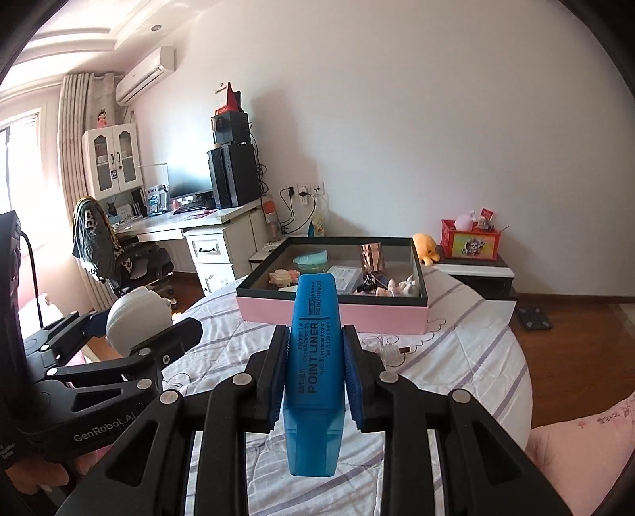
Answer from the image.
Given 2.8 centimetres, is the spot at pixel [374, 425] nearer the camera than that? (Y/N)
N
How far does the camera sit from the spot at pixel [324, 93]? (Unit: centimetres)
Roughly 120 centimetres from the viewpoint.
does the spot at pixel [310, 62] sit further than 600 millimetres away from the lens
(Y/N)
Y
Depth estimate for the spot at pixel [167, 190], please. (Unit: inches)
Maybe 72 inches.
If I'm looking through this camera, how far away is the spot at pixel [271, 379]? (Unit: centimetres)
It's 8 centimetres away.
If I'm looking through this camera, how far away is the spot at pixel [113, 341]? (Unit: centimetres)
Somewhere near 10 centimetres.
